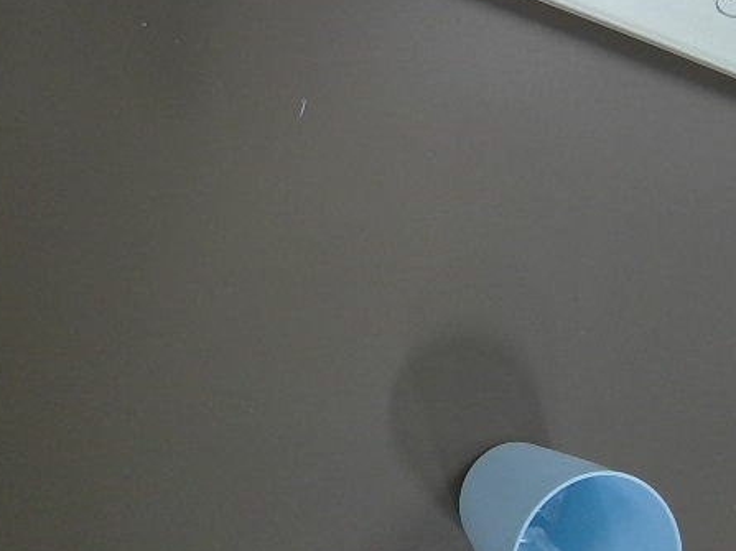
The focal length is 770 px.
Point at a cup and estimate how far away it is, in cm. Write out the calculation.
Position in the image: (588, 546)
Edge pixels: (460, 513), (670, 513)
Span in pixels = 670 - 460 = 210 px
Physical span ≈ 9.5 cm
Depth = focal length × physical span / span in pixels = 770 × 9.5 / 210 = 34.8 cm
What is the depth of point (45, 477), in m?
0.33
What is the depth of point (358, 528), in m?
0.36
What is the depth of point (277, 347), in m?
0.36
